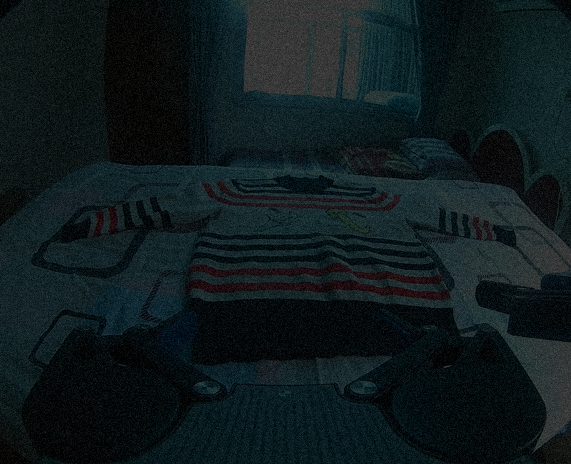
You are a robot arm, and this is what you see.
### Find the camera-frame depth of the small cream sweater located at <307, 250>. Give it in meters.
about 0.47m

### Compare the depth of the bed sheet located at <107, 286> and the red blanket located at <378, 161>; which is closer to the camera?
the bed sheet

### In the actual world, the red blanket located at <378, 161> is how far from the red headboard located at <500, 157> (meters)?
about 1.02m

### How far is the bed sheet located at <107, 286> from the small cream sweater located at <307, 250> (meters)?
about 0.35m

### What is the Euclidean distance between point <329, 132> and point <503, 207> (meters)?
about 1.64m

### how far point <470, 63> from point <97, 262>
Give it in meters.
about 2.82m

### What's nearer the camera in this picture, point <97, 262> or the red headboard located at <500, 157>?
point <97, 262>

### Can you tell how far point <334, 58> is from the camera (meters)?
about 1.80m

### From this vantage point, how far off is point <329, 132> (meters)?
about 2.07m

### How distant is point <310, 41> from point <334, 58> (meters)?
about 0.25m

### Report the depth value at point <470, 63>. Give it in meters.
about 1.47m

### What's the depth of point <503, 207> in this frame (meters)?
about 0.72m

